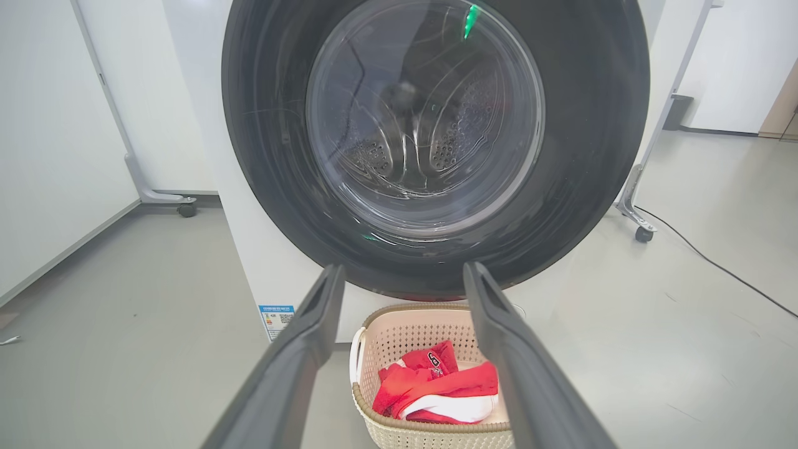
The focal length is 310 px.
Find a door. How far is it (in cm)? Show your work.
Pixel: (586, 124)
Edges: (234, 150), (636, 150)
Size in the image = 636 - 234 = 402 px
Actual size ≈ 45.3 cm
Distance from the camera = focal length × actual size / size in the image = 310 × 45.3 / 402 = 34.9 cm
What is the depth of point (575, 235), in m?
0.374
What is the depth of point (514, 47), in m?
0.344
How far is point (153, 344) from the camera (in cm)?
60.7
